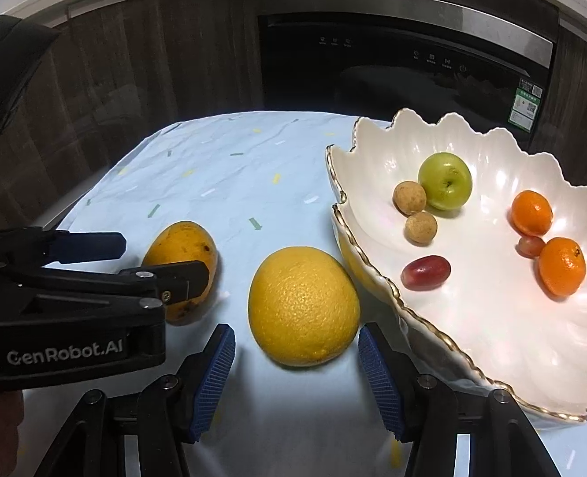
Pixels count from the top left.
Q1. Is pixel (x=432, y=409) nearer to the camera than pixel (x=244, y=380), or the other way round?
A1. pixel (x=432, y=409)

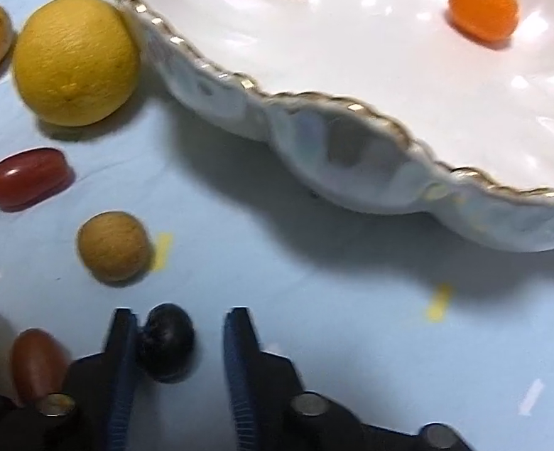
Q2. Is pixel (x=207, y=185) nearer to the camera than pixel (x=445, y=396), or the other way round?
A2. pixel (x=445, y=396)

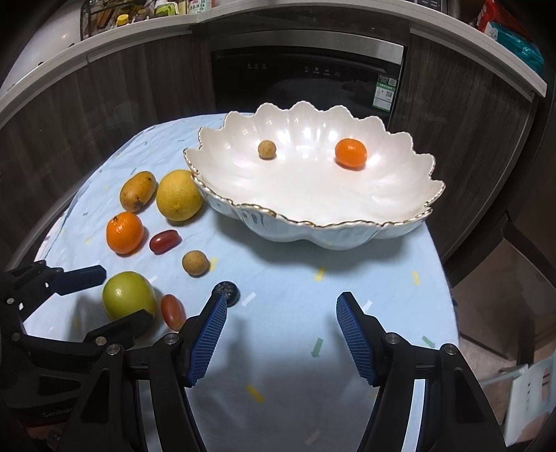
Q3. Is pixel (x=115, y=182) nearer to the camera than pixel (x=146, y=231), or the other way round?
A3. pixel (x=146, y=231)

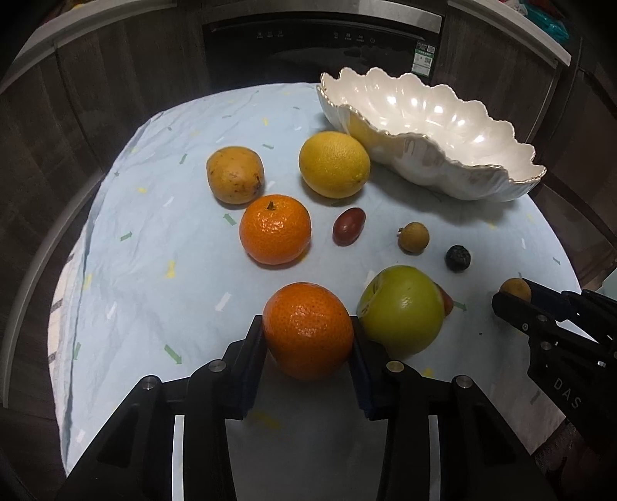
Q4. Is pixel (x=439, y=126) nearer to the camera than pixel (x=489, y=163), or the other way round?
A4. pixel (x=489, y=163)

